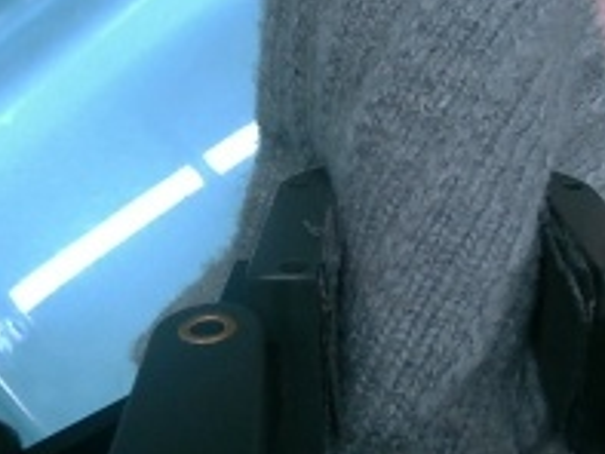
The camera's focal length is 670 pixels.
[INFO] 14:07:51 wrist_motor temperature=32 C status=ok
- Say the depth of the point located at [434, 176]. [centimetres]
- 8.8 centimetres.
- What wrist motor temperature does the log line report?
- 32 C
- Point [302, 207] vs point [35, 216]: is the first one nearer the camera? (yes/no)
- yes
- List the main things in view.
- Knitted fabric, black gripper jaws, shiny blue surface
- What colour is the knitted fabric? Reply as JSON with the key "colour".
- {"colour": "grey"}
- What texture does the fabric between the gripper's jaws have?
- Ribbed, fuzzy knit
